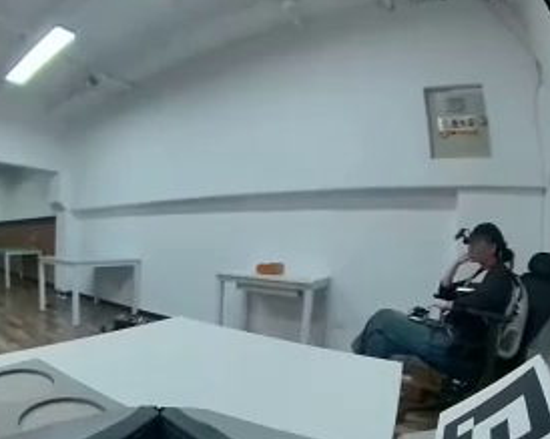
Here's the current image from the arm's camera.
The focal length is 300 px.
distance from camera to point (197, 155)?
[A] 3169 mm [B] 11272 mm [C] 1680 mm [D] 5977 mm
[A]
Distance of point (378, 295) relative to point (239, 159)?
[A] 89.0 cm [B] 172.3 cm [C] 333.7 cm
[B]
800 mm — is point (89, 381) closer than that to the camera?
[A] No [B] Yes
[B]
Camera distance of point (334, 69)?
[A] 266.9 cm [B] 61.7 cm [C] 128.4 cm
[A]
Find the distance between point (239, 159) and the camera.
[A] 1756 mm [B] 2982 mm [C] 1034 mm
[B]
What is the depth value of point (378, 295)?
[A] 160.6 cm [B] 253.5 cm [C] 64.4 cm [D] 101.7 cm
[B]
